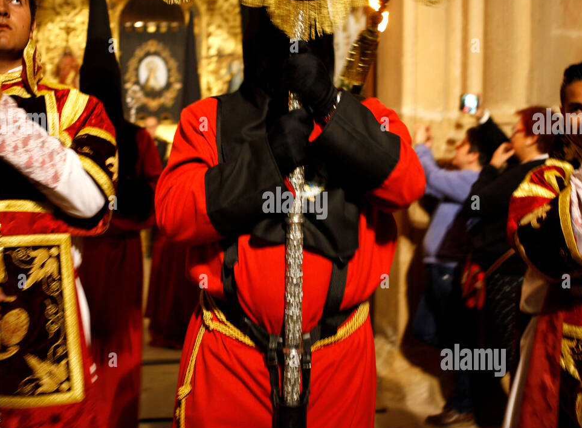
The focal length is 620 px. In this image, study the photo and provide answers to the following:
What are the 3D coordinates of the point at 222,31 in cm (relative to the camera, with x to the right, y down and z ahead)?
(-96, -257, 879)

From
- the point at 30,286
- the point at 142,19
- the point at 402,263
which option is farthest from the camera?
the point at 142,19

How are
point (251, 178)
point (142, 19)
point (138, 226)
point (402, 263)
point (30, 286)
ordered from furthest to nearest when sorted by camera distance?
point (142, 19) → point (402, 263) → point (138, 226) → point (30, 286) → point (251, 178)

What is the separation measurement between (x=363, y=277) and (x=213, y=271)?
458 mm

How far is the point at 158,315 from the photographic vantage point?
17.4ft

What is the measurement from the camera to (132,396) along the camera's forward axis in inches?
144

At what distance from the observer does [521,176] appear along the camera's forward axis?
3589 mm

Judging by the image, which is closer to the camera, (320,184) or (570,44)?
(320,184)

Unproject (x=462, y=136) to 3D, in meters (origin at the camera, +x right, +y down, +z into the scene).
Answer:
(1.21, -0.55, 4.40)

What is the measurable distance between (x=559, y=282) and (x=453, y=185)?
78.9 inches

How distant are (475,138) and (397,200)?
2.66 meters

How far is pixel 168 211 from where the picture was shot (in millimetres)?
1777

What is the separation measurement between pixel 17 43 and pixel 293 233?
1284mm

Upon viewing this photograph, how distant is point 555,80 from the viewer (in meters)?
4.19

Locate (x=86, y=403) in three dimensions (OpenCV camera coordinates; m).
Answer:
(-0.73, 0.67, 2.18)

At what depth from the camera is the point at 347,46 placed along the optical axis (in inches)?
210

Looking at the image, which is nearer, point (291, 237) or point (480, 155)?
point (291, 237)

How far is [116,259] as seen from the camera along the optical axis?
12.4ft

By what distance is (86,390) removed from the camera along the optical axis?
2.19 m

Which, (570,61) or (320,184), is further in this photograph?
(570,61)

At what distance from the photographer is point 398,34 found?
4.57 m

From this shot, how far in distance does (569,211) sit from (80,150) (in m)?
1.68

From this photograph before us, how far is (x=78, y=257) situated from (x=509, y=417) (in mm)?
1771
